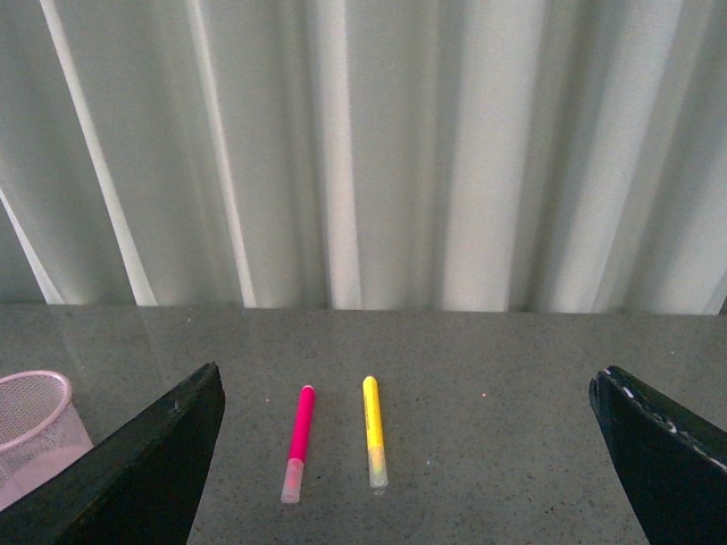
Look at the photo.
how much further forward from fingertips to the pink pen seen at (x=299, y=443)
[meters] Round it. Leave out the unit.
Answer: 0.22
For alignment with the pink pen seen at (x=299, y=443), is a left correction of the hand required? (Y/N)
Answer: Y
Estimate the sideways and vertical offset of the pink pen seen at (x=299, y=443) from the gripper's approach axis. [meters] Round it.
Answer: 0.07 to the left, 0.28 down
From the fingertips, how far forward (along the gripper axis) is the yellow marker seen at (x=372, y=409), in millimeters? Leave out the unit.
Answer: 261
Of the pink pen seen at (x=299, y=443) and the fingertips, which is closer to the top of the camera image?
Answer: the fingertips
